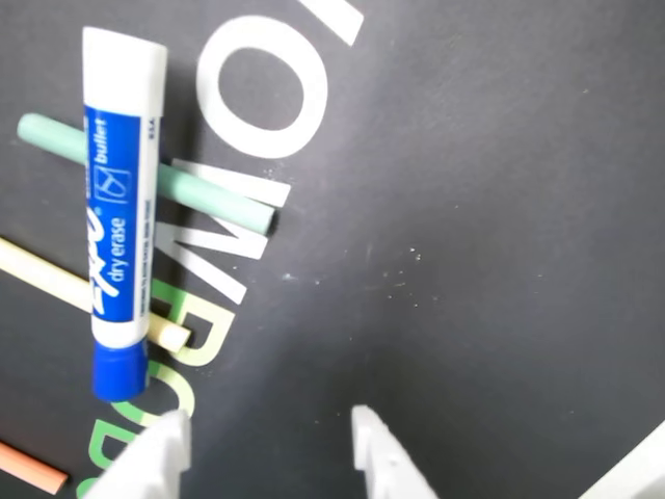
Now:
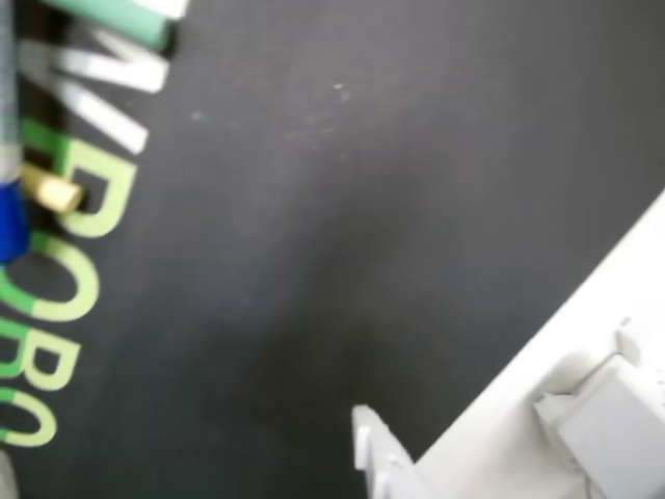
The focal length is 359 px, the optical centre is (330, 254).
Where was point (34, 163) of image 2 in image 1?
[156, 314]
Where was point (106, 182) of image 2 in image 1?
[210, 325]
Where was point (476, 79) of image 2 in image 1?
[547, 243]
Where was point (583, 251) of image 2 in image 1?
out of view
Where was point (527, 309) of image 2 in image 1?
[607, 445]
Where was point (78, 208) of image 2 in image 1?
[186, 344]
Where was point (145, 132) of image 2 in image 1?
[246, 288]
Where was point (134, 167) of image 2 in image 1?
[234, 314]
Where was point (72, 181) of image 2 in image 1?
[183, 324]
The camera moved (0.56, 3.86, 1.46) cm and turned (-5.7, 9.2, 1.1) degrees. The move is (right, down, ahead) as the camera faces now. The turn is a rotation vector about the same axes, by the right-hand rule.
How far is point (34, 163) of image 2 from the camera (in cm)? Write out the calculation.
Match in image 1: (156, 314)
Lens distortion: small
Corrected for the turn = (156, 314) rotated by (5.7, -9.2, -1.1) degrees = (82, 286)
Parallax in y = 286 − 163 = 123 px
Pixels from centre = 286 − 254 = 32 px
Depth = (focal length × move down − pixels from centre × move ahead) ÷ parallax = (359 × 3.86 − 32 × 1.46) ÷ 123 = (1385.74 − 46.72) ÷ 123 = 1339.02 ÷ 123 = 10.9 cm
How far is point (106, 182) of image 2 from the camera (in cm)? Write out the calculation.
Match in image 1: (210, 325)
Lens distortion: small
Corrected for the turn = (210, 325) rotated by (5.7, -9.2, -1.1) degrees = (145, 295)
Parallax in y = 295 − 182 = 113 px
Pixels from centre = 295 − 254 = 41 px
Depth = (focal length × move down − pixels from centre × move ahead) ÷ parallax = (359 × 3.86 − 41 × 1.46) ÷ 113 = (1385.74 − 59.86) ÷ 113 = 1325.88 ÷ 113 = 11.7 cm
